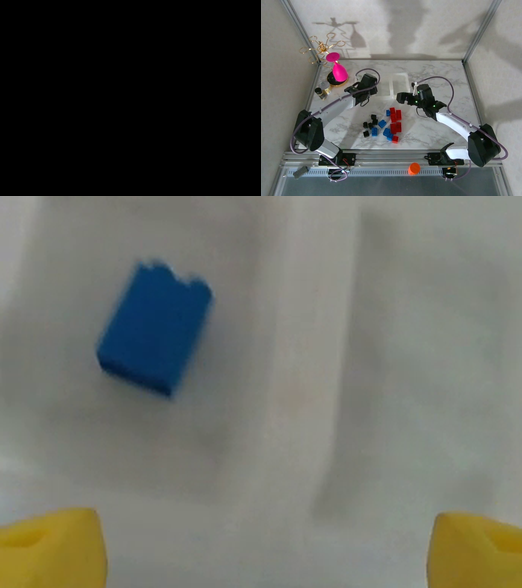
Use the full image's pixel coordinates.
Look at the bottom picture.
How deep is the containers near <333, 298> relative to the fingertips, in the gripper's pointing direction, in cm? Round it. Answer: 10 centimeters
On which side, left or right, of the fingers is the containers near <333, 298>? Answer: right
